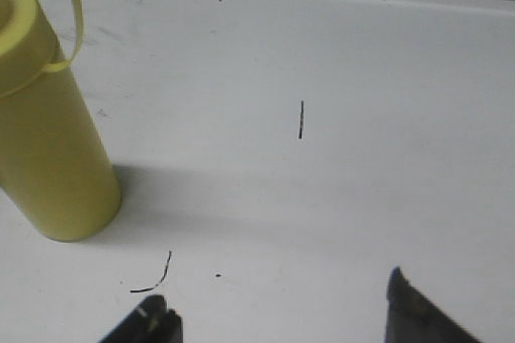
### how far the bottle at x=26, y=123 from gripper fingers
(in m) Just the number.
0.175

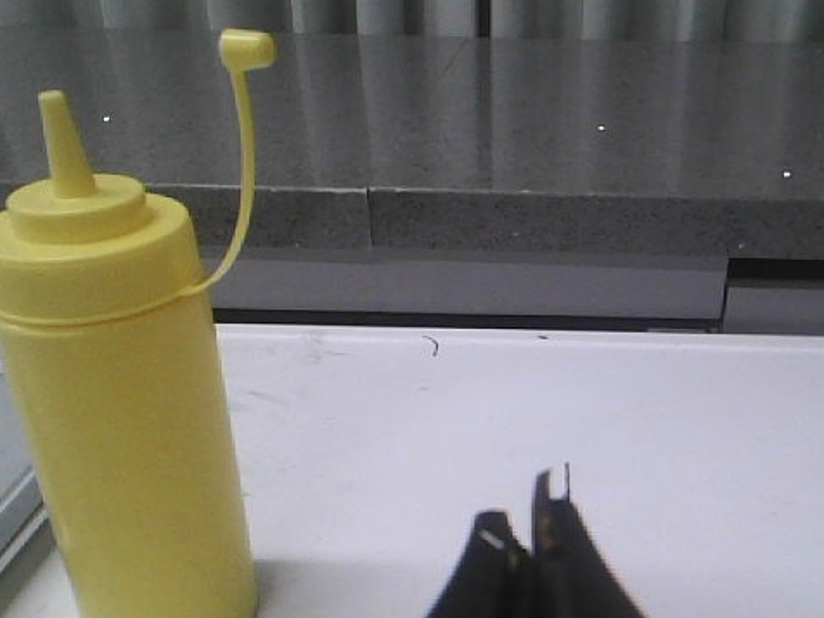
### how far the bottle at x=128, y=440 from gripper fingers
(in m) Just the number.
0.191

